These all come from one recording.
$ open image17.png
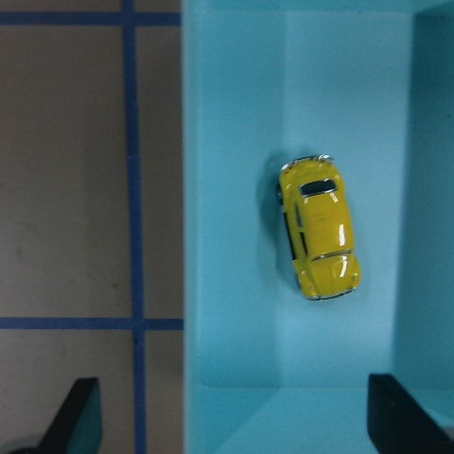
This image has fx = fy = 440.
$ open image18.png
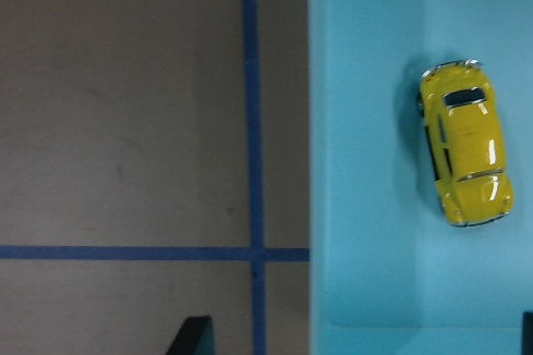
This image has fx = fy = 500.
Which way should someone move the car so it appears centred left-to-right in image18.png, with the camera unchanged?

left

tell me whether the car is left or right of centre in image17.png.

right

